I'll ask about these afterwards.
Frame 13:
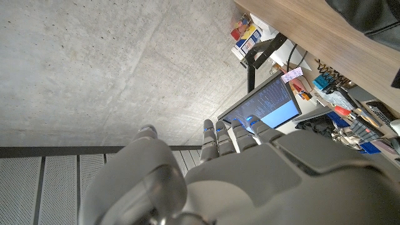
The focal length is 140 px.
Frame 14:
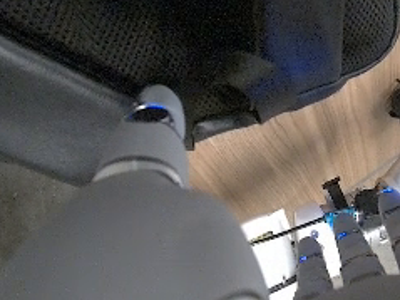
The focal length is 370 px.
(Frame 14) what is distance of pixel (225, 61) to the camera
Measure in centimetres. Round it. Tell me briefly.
Approximately 20 cm.
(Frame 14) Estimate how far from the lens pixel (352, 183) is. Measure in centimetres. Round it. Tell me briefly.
Around 60 cm.
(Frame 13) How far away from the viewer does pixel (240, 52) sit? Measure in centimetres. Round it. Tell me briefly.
It's about 99 cm away.
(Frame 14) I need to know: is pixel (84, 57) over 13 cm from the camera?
yes
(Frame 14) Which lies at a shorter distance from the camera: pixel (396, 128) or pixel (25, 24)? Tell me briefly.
The nearer one is pixel (25, 24).
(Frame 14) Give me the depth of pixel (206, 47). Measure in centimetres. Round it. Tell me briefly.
Its depth is about 22 cm.
